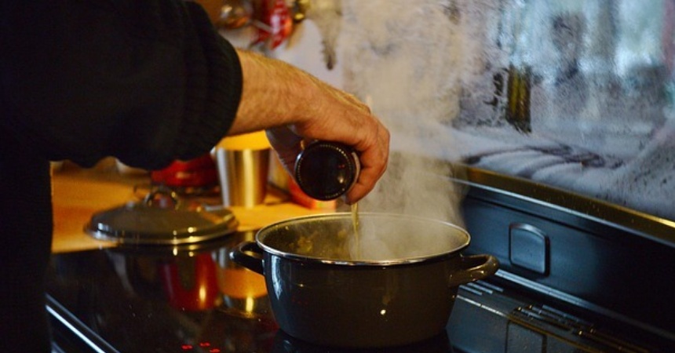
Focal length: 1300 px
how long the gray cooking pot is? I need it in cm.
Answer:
30 cm
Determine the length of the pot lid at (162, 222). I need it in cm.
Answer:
23 cm
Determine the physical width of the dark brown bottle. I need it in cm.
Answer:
7 cm
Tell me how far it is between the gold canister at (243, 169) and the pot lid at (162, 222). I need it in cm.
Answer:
22 cm
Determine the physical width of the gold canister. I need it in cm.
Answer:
8 cm
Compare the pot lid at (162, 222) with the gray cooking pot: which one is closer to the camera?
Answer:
the gray cooking pot
